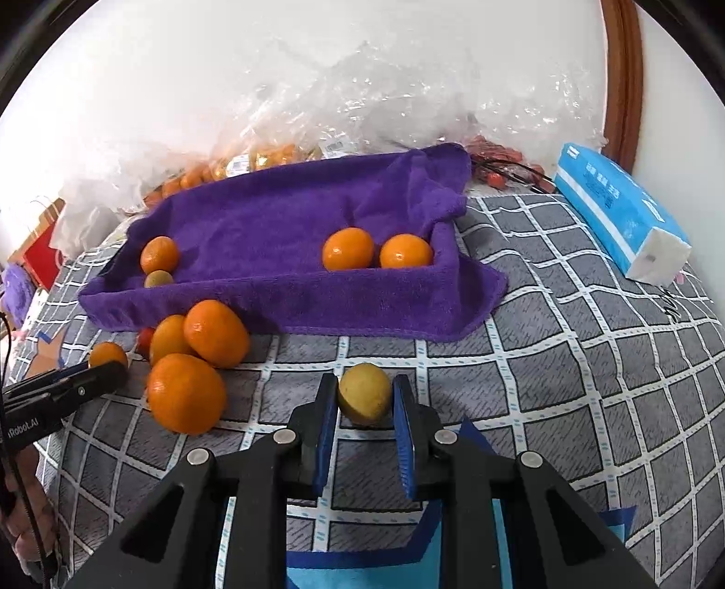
real distance point (488, 406) to point (365, 297) = 8.1 cm
point (343, 348) depth (from camera) = 15.4 cm
point (260, 295) range from camera = 15.0 cm
point (427, 104) z distance from camera = 26.3 cm
